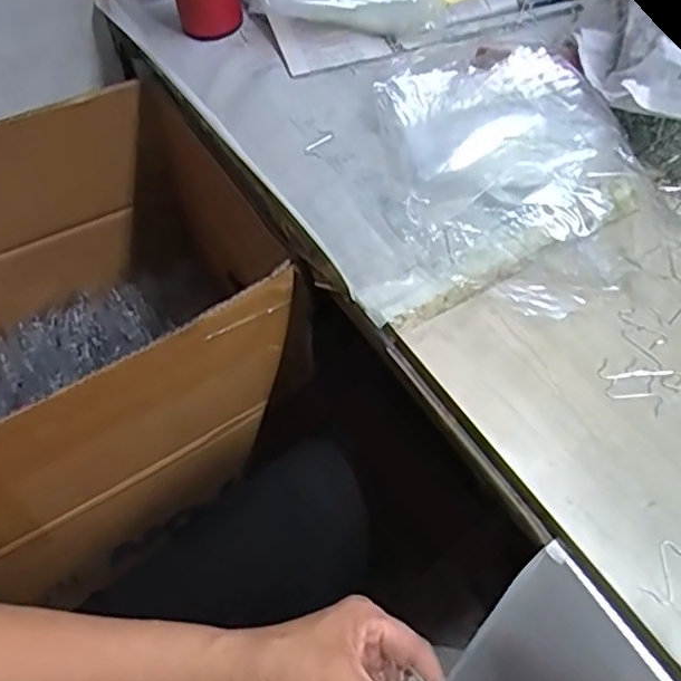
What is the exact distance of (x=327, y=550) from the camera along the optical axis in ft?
1.875

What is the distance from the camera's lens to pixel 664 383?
0.447 metres

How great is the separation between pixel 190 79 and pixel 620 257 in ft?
1.430

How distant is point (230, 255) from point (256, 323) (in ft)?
1.105

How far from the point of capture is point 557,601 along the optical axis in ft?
1.277

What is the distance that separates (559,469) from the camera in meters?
0.416

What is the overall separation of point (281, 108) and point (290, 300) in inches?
7.64

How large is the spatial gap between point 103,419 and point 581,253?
0.387 meters

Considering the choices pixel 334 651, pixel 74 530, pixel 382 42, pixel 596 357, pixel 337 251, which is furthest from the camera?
pixel 382 42

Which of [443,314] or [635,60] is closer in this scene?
[443,314]

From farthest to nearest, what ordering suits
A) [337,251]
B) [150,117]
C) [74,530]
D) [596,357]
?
[150,117]
[74,530]
[337,251]
[596,357]

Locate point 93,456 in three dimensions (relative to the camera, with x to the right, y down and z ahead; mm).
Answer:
(-197, 92, 534)

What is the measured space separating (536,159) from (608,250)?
10.4 centimetres

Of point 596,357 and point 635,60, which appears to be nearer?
point 596,357

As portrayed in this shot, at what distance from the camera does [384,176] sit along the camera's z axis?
0.567 metres

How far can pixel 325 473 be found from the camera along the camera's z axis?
56.2 cm

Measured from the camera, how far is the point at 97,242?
0.839 metres

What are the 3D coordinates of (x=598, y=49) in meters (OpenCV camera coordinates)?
(0.230, -0.259, 0.599)

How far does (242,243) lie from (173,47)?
249mm

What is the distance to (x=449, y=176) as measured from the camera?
1.856 ft

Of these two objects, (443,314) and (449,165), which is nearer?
(443,314)

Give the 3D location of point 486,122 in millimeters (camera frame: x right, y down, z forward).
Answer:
(129, -193, 594)

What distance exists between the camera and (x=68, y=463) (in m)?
0.522
